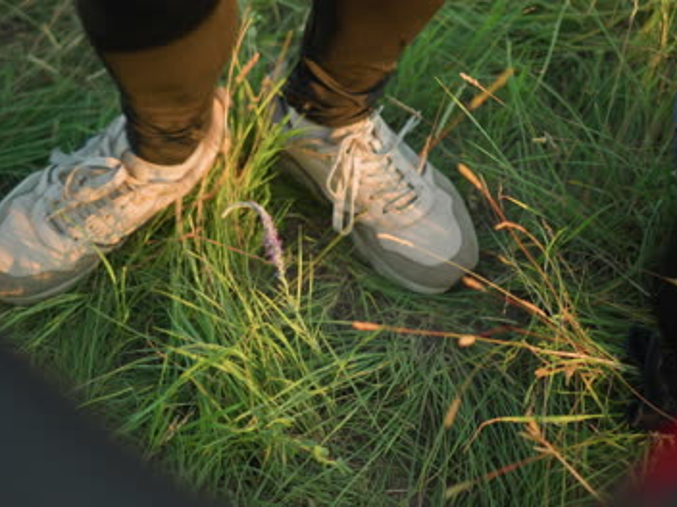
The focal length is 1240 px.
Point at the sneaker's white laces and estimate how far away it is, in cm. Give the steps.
Pixel: (368, 175)
Edge pixels: (337, 231), (412, 116)
Apparent size = √((412 − 337)² + (231 − 116)²) = 137 px
Actual size ≈ 12.4 cm
Distance from the camera = focal length × actual size ÷ apparent size = 1240 × 12.4 ÷ 137 = 112.2 cm
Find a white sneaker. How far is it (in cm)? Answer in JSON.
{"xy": [81, 212], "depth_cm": 110.5}
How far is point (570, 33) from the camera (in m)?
1.309
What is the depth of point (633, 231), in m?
1.183
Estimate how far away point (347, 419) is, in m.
1.070
